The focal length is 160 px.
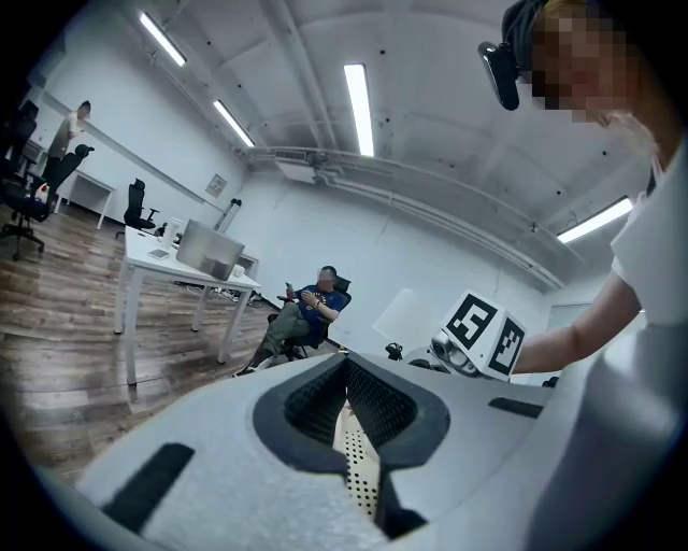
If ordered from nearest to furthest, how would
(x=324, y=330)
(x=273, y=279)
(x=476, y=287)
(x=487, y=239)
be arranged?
(x=324, y=330), (x=487, y=239), (x=476, y=287), (x=273, y=279)

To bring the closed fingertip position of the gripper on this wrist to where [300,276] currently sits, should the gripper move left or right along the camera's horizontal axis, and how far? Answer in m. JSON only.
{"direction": "left", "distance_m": 0.848}

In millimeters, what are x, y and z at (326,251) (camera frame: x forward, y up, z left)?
(3122, 436, 329)

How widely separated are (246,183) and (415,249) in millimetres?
5024

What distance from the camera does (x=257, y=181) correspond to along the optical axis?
4.028 meters

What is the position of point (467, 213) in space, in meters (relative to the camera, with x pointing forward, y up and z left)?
(2.513, 1.135, -2.341)

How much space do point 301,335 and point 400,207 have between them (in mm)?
2516

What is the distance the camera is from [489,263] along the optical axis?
2.468 metres

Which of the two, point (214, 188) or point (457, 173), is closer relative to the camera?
point (457, 173)

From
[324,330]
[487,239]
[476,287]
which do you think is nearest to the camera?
[324,330]

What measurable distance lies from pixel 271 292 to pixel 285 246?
3.280ft

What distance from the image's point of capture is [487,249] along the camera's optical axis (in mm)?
2531

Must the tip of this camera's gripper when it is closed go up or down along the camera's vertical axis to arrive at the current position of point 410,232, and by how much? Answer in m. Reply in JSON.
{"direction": "up", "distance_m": 0.827}

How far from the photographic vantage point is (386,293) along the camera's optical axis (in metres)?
2.751

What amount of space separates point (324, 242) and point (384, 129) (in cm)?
232.7

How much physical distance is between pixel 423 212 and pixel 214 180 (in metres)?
5.010

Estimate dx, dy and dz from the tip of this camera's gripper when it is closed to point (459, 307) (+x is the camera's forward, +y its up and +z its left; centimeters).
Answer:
(6.4, 1.1, -13.7)

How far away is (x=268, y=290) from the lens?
3206 millimetres

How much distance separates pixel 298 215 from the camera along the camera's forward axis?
3.437 m

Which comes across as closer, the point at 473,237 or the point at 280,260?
the point at 473,237

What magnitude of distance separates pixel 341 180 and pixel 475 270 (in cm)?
300.7

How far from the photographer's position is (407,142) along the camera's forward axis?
7.302 ft

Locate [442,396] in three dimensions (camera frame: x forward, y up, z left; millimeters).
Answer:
(55, -55, -44)

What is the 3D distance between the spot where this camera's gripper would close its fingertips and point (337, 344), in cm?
286.9

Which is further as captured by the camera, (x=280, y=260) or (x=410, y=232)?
(x=280, y=260)

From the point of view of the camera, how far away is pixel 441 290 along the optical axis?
2.572 meters

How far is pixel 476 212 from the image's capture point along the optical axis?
246.0 centimetres
